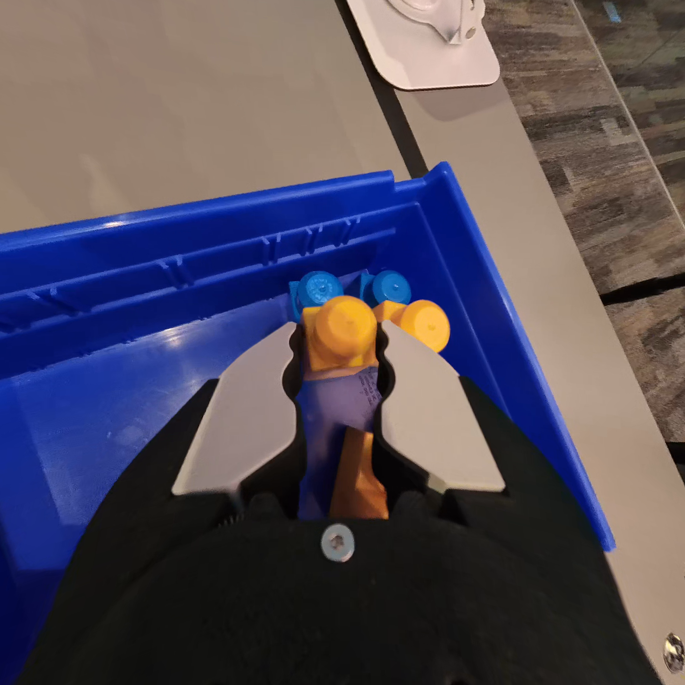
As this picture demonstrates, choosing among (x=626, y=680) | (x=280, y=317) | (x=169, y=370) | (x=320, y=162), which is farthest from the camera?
(x=320, y=162)

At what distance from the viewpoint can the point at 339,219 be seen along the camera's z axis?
152mm

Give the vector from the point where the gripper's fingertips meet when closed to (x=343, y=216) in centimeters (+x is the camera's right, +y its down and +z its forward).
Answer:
(0.2, -6.0, 0.6)

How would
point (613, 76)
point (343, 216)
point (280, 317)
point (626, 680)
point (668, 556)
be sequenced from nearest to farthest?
point (626, 680) → point (343, 216) → point (280, 317) → point (668, 556) → point (613, 76)

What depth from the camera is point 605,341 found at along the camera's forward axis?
314mm

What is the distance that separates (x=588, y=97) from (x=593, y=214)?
802 mm

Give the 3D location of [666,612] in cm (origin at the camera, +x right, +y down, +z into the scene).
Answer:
(32.4, 26.9, 28.7)

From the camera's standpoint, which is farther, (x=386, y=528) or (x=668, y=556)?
(x=668, y=556)

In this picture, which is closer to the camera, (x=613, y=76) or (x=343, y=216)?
(x=343, y=216)

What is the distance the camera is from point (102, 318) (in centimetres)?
14.7

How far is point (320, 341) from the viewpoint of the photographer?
4.66 inches

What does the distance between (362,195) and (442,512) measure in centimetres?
13.4

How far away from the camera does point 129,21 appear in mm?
218

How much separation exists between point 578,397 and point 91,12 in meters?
0.522

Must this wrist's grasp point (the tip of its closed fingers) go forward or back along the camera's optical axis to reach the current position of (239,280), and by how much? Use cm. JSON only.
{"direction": "forward", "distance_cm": 2.2}

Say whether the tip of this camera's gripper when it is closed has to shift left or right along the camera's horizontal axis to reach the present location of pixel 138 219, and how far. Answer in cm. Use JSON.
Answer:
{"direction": "left", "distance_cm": 7.1}

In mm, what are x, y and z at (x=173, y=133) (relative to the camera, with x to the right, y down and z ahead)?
(-126, -156, 214)

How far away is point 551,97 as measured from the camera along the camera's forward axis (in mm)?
1579

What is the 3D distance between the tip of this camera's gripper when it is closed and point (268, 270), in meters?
0.061

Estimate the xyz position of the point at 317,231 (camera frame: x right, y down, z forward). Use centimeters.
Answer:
(-1.3, -5.9, 15.2)

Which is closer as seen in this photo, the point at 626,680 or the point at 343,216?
the point at 626,680

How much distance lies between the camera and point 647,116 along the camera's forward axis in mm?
1854

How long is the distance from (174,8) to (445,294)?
314mm

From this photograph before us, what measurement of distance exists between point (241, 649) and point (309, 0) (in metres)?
0.432

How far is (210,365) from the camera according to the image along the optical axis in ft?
0.636

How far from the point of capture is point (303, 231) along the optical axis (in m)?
0.148

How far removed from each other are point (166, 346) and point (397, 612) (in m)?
0.195
